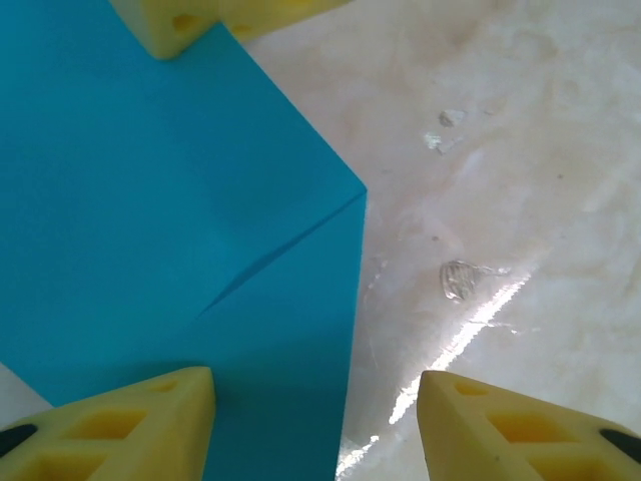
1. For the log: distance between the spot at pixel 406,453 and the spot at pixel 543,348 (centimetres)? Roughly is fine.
6 centimetres
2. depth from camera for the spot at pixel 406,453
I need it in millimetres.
129 millimetres
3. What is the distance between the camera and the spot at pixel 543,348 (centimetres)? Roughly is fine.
14 centimetres
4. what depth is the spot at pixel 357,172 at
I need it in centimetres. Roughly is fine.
13 centimetres
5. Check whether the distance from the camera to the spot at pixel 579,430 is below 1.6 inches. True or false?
False
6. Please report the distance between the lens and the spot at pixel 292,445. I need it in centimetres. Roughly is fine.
10 centimetres
